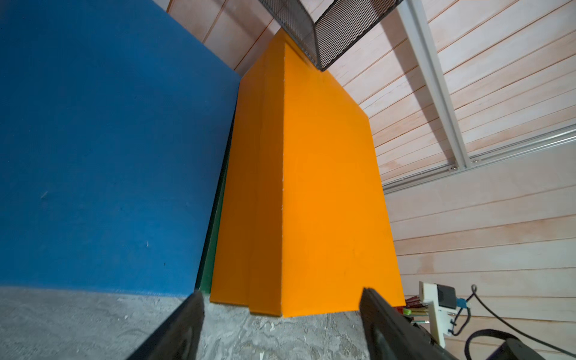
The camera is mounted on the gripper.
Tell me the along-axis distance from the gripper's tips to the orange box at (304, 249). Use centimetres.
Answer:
I'd say 7.1 centimetres.
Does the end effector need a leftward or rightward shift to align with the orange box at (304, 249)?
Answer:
I'm going with right.
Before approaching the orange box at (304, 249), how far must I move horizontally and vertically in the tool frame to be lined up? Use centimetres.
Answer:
Move 1.9 centimetres right and 4.0 centimetres down.
